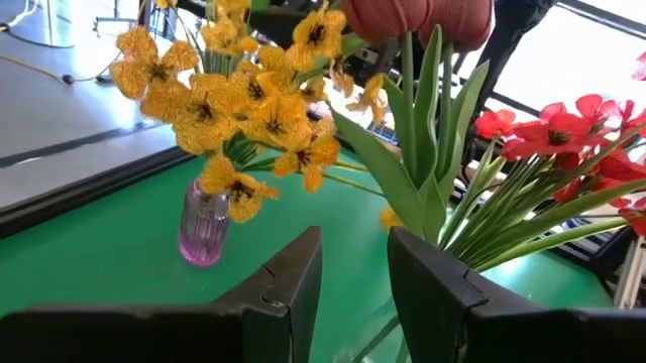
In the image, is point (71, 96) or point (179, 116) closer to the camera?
point (179, 116)

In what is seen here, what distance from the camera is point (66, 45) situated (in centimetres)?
261.1

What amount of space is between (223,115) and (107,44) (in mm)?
3602

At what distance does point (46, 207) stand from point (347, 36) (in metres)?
0.340

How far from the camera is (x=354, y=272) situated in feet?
1.361

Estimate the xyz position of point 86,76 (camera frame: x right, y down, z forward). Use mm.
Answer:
(-1740, -789, 2345)

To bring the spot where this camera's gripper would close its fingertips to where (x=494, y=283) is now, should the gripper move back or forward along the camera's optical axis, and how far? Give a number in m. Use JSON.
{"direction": "back", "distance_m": 0.042}

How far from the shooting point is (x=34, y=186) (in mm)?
1419

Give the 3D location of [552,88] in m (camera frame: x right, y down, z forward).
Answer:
(1.947, -0.832, 2.785)

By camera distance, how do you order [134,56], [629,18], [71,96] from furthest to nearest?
[629,18], [71,96], [134,56]

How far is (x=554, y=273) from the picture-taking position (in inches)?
23.30

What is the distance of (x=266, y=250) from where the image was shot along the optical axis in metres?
0.394

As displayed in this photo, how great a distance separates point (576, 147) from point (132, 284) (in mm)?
354

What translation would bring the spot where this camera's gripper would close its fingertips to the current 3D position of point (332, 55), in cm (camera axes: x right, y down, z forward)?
(-0.7, -8.4, 5.4)

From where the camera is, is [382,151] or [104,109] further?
[104,109]

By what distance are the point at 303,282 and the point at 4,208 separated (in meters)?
0.372

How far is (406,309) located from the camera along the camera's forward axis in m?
0.088

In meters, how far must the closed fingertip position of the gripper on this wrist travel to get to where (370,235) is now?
0.391

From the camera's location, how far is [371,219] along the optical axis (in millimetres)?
532

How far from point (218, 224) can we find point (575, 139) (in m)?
0.287

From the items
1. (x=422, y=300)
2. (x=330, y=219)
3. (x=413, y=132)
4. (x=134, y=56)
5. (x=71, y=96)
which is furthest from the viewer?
(x=71, y=96)

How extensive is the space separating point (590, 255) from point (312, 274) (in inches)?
30.76

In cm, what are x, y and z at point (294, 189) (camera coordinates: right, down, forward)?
(-5.2, 0.7, 52.8)

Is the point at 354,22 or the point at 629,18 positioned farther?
the point at 629,18

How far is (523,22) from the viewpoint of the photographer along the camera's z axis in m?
0.510

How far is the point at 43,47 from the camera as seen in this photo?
245.5 centimetres

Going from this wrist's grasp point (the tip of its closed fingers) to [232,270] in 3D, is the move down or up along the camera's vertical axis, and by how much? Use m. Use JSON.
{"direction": "down", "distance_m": 0.074}
